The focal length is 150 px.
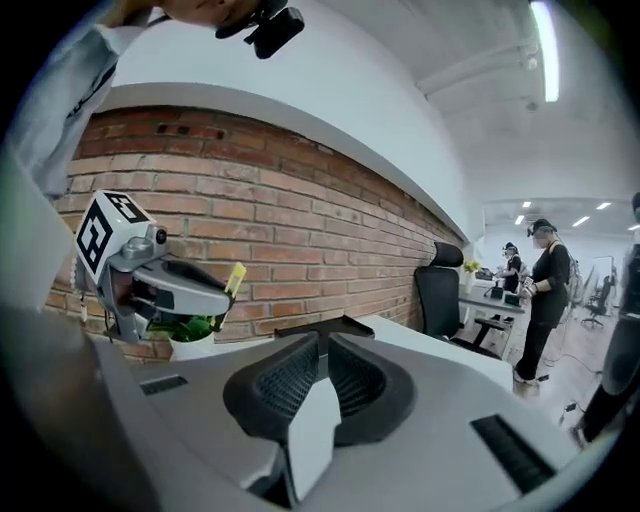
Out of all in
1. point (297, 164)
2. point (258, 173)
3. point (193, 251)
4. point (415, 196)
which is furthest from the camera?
point (415, 196)

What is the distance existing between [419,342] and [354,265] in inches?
15.67

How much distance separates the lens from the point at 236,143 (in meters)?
0.365

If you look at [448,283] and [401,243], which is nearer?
[401,243]

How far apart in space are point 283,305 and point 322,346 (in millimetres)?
209

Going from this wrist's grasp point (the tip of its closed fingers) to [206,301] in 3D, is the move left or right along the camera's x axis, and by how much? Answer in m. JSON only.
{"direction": "left", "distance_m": 0.110}

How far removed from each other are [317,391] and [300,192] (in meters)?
0.574

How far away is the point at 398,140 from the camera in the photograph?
57.5cm

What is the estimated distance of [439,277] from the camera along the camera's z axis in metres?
0.984

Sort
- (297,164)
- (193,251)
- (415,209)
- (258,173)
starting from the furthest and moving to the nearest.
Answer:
(415,209) → (297,164) → (258,173) → (193,251)

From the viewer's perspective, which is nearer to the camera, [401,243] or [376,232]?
[376,232]

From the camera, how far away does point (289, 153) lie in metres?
0.457

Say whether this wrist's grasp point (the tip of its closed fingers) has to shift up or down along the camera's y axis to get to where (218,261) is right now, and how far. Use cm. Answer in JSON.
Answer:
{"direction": "up", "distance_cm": 4.1}

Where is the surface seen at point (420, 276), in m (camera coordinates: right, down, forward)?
(0.682, 0.136, 0.942)

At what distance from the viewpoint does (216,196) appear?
0.357 metres

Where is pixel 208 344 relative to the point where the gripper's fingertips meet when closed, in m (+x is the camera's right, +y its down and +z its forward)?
(-0.241, 0.137, 0.148)

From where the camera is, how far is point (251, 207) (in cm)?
41.2

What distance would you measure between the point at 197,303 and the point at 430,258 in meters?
1.447

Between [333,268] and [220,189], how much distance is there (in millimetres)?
464

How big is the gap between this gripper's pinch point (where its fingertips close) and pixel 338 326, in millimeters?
376

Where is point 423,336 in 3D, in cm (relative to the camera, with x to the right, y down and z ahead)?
(39.8, 31.4, 49.2)

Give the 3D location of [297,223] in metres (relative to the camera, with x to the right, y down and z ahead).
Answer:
(-0.084, -0.112, 0.492)

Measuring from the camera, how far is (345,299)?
2.054 ft

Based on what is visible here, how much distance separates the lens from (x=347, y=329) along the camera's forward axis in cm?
42.5

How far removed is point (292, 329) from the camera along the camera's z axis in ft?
1.290

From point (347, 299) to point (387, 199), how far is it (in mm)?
564
